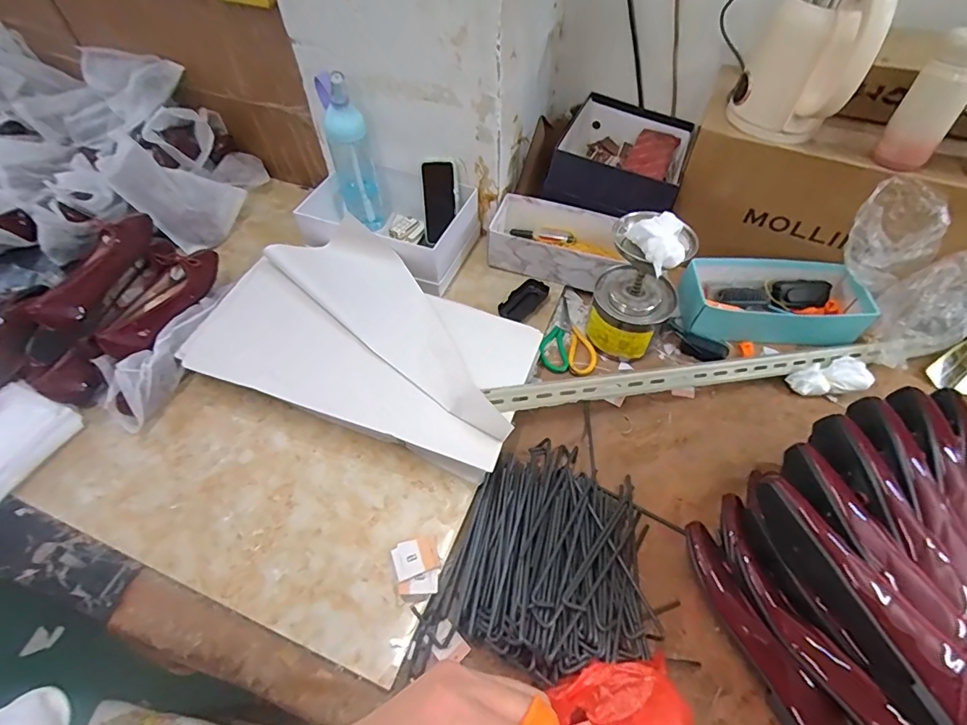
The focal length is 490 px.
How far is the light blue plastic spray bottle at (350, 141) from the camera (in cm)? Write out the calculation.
Edge pixels: (332, 71), (372, 230)
Real size ~ 32.7 cm
Size in the image = sqrt((372 - 332)**2 + (230 - 71)**2) = 164 px
Distance = focal length * real size / size in the image = 490 * 32.7 / 164 = 97.7 cm
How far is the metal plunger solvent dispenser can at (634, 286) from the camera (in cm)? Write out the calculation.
Edge pixels: (668, 213), (613, 359)
Real size ~ 25.9 cm
Size in the image = sqrt((668 - 613)**2 + (359 - 213)**2) = 156 px
Distance = focal length * real size / size in the image = 490 * 25.9 / 156 = 81.4 cm
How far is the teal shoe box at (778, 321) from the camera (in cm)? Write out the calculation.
Edge pixels: (677, 300), (877, 306)
Real size ~ 37.5 cm
Size in the image = sqrt((877 - 677)**2 + (306 - 300)**2) = 200 px
Distance = focal length * real size / size in the image = 490 * 37.5 / 200 = 91.9 cm
